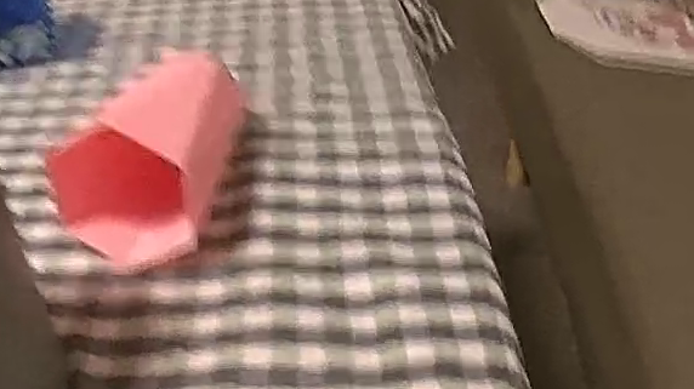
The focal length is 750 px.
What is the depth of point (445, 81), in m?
1.417
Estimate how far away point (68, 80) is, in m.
0.435
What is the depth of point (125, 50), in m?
0.456
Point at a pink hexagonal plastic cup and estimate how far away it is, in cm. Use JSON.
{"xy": [134, 179], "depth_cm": 31.8}
